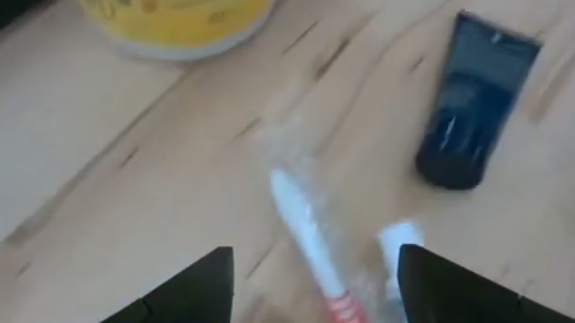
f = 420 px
Prompt: Would moving the gripper right in the camera's view bring it closer to the black tube?
Response: Yes.

Prompt: If this photo were rotated 180 degrees, would the black tube end up left of centre?
Response: Yes.

